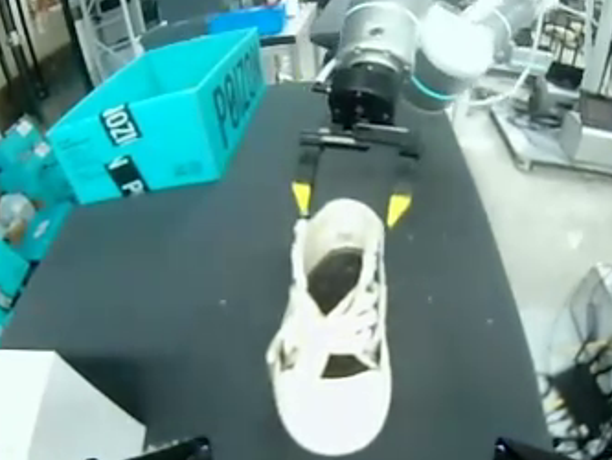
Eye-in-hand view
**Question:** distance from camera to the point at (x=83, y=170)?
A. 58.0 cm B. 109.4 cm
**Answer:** A

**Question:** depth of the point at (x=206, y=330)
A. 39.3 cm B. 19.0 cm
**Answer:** A

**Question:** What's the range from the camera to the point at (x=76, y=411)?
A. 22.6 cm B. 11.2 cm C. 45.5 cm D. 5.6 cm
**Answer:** A

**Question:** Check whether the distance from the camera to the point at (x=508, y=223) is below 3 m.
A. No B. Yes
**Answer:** B

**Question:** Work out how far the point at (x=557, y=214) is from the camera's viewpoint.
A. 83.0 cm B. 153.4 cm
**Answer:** B

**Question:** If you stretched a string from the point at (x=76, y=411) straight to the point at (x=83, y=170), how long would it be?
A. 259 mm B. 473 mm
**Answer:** B

